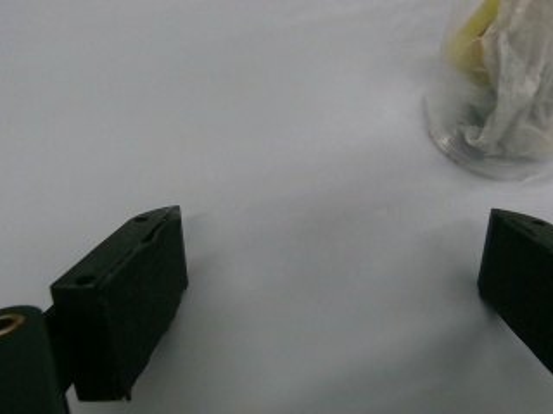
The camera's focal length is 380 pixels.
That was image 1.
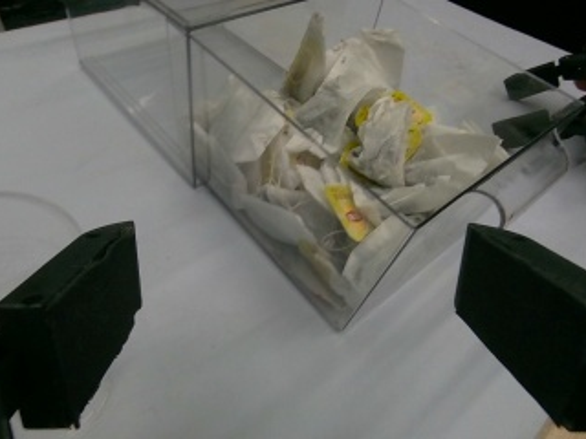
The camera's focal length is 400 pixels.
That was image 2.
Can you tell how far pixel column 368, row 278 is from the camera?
around 181 mm
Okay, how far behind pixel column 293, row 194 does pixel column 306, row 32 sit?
around 44 mm
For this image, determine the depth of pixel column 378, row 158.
around 214 mm
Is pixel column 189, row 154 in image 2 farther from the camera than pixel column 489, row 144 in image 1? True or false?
true
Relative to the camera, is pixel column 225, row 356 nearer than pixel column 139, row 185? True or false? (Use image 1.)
true
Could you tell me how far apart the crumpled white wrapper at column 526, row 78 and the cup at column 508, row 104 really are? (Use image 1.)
around 9 mm
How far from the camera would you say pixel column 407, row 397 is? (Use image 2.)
around 201 mm
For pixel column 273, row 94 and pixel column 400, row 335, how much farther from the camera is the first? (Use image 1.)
around 42 mm
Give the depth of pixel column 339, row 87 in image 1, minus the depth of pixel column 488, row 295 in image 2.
49 mm
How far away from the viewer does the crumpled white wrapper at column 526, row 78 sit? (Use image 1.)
around 102 mm
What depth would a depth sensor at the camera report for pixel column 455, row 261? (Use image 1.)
around 103 mm
